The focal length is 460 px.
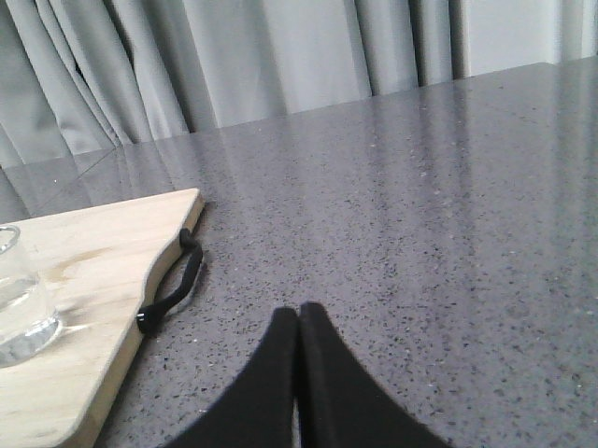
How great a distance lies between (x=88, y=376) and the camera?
8.56 inches

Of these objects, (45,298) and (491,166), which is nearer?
(45,298)

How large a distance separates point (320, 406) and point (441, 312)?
0.178 meters

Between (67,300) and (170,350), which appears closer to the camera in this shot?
(170,350)

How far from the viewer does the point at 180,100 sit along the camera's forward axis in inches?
28.39

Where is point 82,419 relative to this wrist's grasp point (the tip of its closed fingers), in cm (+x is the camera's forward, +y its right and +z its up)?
(7.8, -9.4, -5.5)

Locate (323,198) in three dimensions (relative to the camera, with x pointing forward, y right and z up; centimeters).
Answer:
(39.3, 1.8, 1.4)

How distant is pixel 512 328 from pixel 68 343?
22.5 cm

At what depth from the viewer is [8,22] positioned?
691 millimetres

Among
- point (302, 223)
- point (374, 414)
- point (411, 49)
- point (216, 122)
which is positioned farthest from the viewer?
point (216, 122)

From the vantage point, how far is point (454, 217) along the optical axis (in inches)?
12.54

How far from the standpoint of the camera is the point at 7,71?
27.45 inches

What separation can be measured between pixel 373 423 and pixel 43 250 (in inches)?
14.68

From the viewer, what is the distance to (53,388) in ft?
0.704

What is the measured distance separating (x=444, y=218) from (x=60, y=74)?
24.49 inches

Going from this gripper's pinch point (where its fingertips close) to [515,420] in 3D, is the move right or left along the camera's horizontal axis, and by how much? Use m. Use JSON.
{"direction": "right", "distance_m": 0.079}

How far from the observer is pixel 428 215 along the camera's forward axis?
33.0 centimetres

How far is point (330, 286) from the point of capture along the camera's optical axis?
0.900 ft

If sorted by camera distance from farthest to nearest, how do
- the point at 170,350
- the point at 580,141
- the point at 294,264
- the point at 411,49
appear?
the point at 411,49 → the point at 580,141 → the point at 294,264 → the point at 170,350

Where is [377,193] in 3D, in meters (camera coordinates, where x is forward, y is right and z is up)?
(0.381, 0.062, 0.017)

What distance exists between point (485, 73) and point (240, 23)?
0.370 metres

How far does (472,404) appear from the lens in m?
0.184

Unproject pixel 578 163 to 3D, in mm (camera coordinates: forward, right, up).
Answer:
(355, 212, 39)

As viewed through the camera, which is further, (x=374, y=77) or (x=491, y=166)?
(x=374, y=77)

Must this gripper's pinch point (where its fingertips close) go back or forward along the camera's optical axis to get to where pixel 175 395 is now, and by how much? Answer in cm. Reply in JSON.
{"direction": "forward", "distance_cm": 10.2}

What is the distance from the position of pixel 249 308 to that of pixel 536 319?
151 millimetres

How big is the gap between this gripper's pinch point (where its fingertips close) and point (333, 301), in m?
0.145
